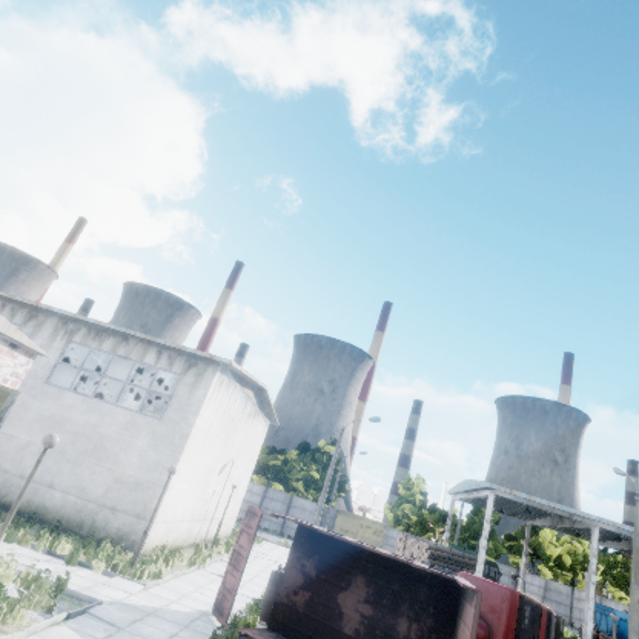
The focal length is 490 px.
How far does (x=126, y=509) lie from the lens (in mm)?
20578

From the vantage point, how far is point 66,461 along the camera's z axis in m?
21.3

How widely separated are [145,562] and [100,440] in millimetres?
5437

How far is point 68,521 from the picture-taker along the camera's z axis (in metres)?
20.5

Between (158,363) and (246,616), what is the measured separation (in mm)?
10825

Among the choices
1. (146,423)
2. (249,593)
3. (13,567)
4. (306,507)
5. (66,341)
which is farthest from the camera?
(306,507)

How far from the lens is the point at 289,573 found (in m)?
16.0

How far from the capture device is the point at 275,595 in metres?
17.0

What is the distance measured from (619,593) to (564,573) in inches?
310

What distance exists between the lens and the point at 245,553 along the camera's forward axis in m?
15.2

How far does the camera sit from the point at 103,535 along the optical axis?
2031cm

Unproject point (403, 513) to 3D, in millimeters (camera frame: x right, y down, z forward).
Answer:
(11910, 26634, 70455)

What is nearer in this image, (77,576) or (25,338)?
(25,338)

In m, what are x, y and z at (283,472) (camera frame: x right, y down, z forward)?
(-3.72, 16.41, 55.83)

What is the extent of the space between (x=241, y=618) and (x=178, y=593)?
2940 mm

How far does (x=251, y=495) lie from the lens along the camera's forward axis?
5205cm

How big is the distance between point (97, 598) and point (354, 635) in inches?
271

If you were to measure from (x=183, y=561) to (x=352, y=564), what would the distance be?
32.6ft

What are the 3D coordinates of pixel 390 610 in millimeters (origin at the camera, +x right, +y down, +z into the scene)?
(1999, 7813, 14013)

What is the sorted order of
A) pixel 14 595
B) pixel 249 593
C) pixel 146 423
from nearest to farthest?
1. pixel 14 595
2. pixel 249 593
3. pixel 146 423

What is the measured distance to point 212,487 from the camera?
1076 inches

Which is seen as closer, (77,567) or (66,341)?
(77,567)

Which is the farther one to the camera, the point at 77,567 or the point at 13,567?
the point at 77,567
